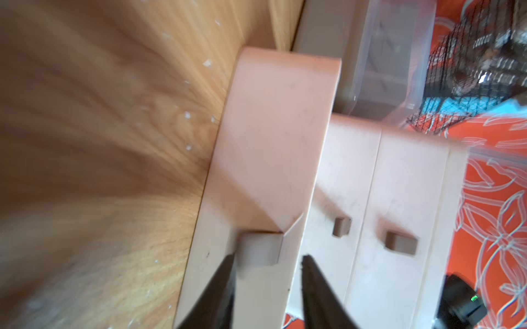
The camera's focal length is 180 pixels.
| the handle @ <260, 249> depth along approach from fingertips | 1.8 cm. |
